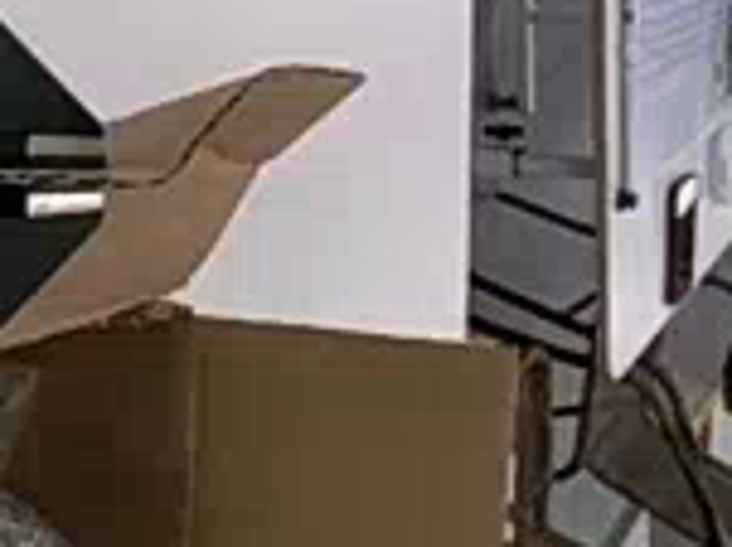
**Question:** How far from the camera would you say the spot at pixel (x=647, y=254) is, in cm?
**Answer:** 115.2

**Question:** How far from the camera would you say the spot at pixel (x=462, y=12) is, in cm?
**Answer:** 52.2

**Question:** How far from the camera would you say the spot at pixel (x=632, y=104) is, in cm?
**Answer:** 104.3

